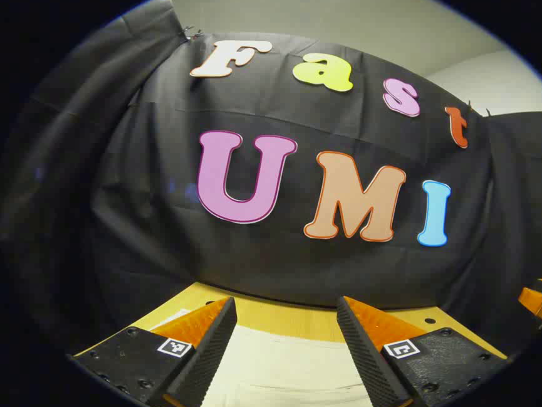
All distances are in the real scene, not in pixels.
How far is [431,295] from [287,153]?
77.1 cm

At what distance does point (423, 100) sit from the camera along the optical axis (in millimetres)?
502

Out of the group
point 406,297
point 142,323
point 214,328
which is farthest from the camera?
point 406,297

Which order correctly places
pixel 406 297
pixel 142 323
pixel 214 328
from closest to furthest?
pixel 214 328, pixel 142 323, pixel 406 297

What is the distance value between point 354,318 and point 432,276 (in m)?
0.68

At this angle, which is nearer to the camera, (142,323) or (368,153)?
(142,323)

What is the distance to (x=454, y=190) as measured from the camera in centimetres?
48.3

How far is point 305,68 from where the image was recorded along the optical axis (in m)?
0.56

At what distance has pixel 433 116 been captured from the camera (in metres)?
0.49

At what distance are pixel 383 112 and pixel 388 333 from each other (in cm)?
71.5

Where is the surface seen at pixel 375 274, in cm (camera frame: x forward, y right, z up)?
(57.8, 35.2, -27.7)

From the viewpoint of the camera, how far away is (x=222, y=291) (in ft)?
2.19

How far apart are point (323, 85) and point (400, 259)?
719 millimetres

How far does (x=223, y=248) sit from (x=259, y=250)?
0.12 metres

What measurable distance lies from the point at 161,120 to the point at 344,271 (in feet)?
3.00

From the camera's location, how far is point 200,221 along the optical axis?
629 millimetres

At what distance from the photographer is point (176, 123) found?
2.029ft

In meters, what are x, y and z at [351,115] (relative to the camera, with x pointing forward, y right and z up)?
(0.546, 0.250, 0.325)

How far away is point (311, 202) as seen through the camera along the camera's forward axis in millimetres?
585

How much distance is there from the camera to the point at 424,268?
19.95 inches

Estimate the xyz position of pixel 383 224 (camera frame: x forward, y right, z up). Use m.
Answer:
(0.560, 0.354, -0.072)

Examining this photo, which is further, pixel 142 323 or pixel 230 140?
pixel 230 140

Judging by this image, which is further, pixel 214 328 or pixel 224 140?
pixel 224 140
